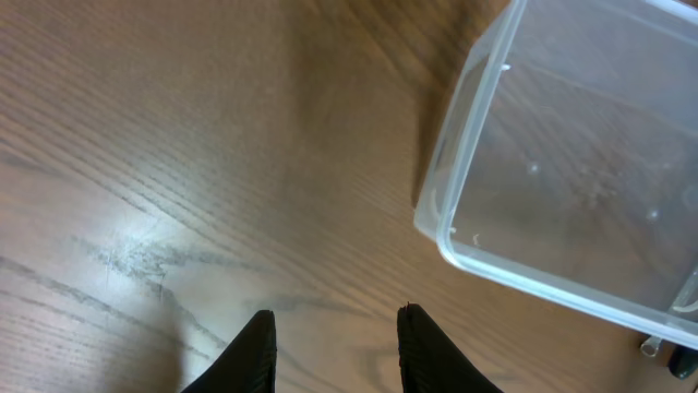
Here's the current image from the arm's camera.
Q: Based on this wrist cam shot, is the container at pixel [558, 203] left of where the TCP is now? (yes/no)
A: no
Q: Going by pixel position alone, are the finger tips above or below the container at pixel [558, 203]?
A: below
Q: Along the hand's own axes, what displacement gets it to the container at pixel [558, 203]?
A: 20.5 cm to the right, then 8.7 cm down, then 24.0 cm forward
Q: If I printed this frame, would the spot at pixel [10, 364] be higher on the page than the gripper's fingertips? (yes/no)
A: no
